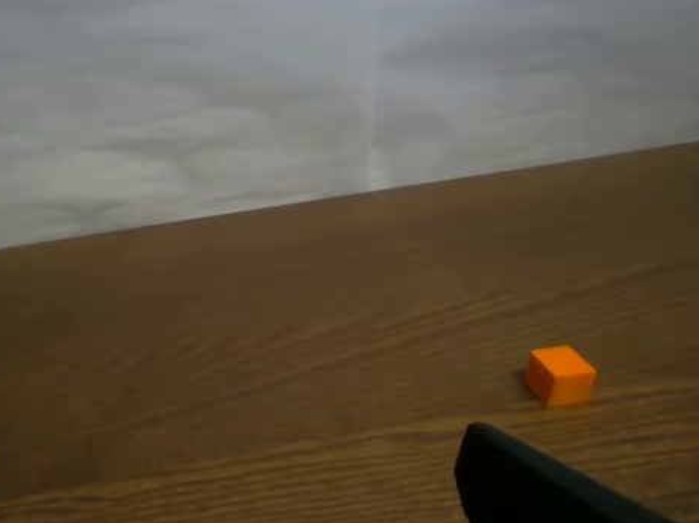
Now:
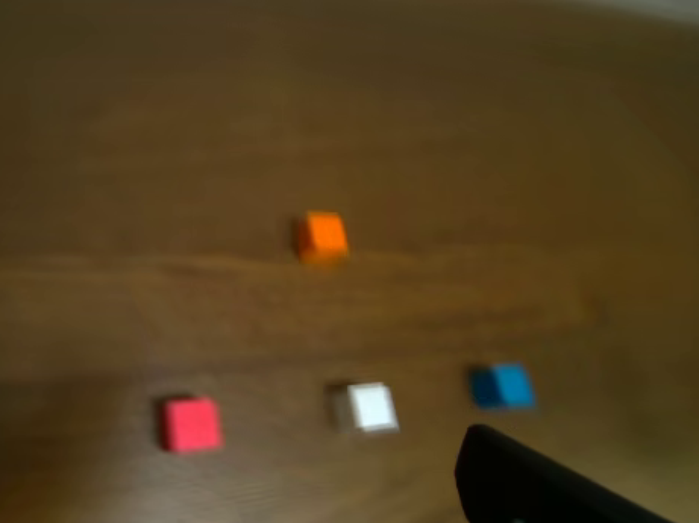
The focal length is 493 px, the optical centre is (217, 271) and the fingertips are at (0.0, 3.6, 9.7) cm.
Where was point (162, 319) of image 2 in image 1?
[411, 486]
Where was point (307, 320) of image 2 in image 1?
[593, 464]
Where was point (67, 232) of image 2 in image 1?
[287, 424]
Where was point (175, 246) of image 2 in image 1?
[397, 417]
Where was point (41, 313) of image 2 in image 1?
[280, 498]
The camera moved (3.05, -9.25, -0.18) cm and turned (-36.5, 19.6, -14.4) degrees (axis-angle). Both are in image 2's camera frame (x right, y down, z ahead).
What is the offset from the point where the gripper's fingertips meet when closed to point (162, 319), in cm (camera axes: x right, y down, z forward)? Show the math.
Same point in image 1: (411, 486)
Lens distortion: small
Without the rotation = (411, 486) rotated by (36.5, -19.6, 14.4) degrees = (209, 171)
Parallax in y = 171 - 319 = -148 px
Pixels from centre = 171 - 271 = -100 px
Depth = (focal length × move down - pixels from centre × move ahead) / parallax = (493 × (-9.25) - (-100) × (-0.18)) / (-148) = (-4560.25 - 18) / (-148) = -4578.25 / (-148) = 30.9 cm
Right of the camera = (x - centre x) × depth / focal length = (162 - 217) × 30.9 / 493 = -3.4 cm
Down from the camera = (y - centre y) × depth / focal length = (319 - 271) × 30.9 / 493 = 3.0 cm
From the fingertips = (right, down, depth) - fingertips = (-3.4, 3.0, 30.9) - (0.0, 3.6, 9.7) = (-3.4, -0.6, 21.2) cm
If I closed now, would that point be between the fingertips? no
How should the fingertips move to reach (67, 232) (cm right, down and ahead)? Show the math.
Same point in image 1: (287, 424)
Lens distortion: small
Without the rotation = (287, 424) rotated by (36.5, -19.6, 14.4) degrees = (112, 89)
Parallax in y = 89 - 232 = -143 px
Pixels from centre = 89 - 271 = -182 px
Depth = (focal length × move down - pixels from centre × move ahead) / parallax = (493 × (-9.25) - (-182) × (-0.18)) / (-143) = (-4560.25 - 32.76) / (-143) = -4593.01 / (-143) = 32.1 cm
Right of the camera = (x - centre x) × depth / focal length = (67 - 217) × 32.1 / 493 = -9.8 cm
Down from the camera = (y - centre y) × depth / focal length = (232 - 271) × 32.1 / 493 = -2.5 cm
From the fingertips = (right, down, depth) - fingertips = (-9.8, -2.5, 32.1) - (0.0, 3.6, 9.7) = (-9.8, -6.1, 22.4) cm
If I closed now, would that point be between the fingertips? no
